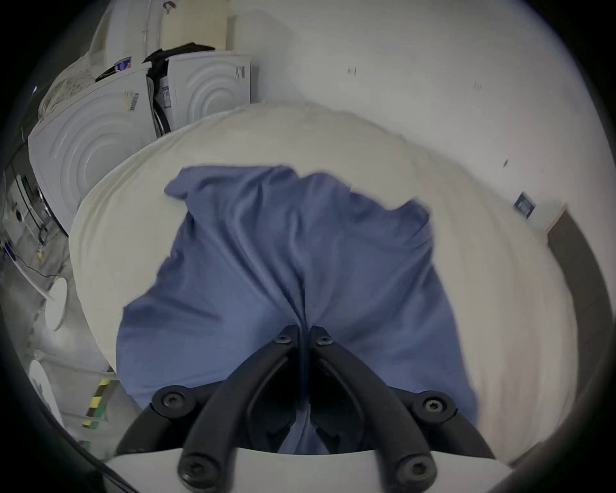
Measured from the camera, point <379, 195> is 12in away.
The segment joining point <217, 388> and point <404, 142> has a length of 34in.
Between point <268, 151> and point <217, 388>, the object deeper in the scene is point <268, 151>.
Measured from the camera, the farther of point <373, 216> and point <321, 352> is point <373, 216>.
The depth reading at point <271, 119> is 20in.
